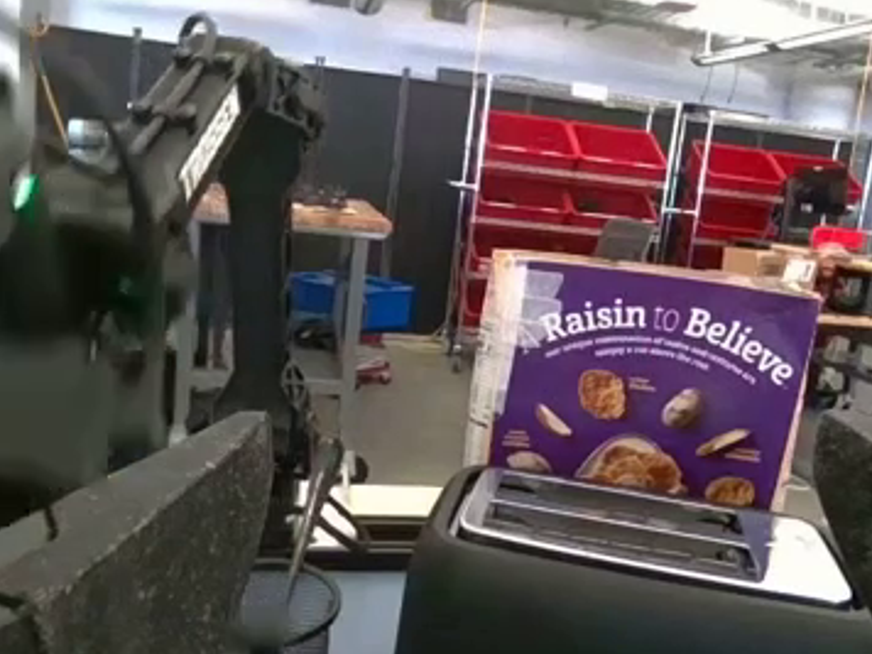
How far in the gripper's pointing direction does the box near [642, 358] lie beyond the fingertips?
Something like 14.3 inches.
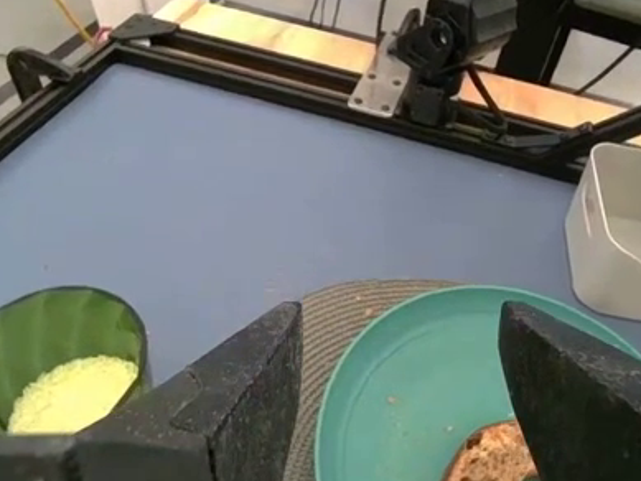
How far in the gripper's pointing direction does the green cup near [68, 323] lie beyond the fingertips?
Something like 6.4 inches.
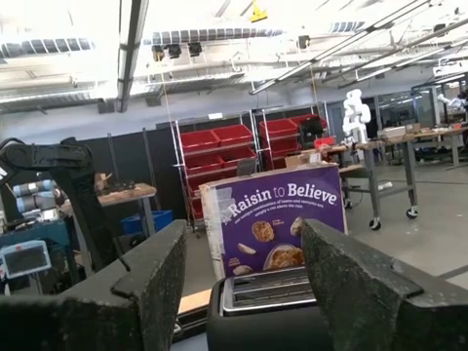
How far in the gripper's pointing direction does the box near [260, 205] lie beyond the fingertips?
Something like 12.7 inches.
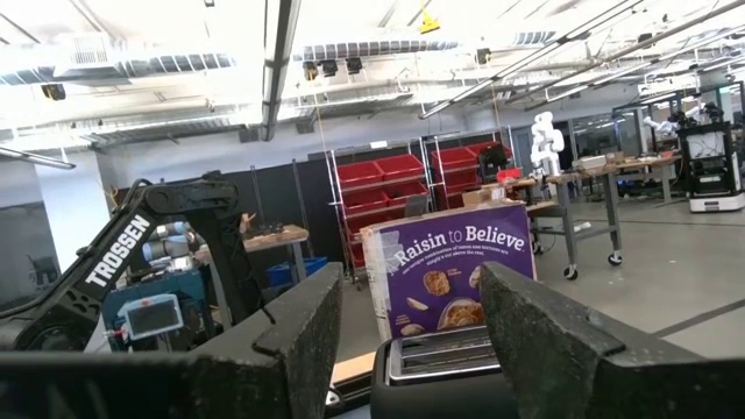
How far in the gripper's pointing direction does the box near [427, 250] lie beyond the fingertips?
Something like 12.6 inches.
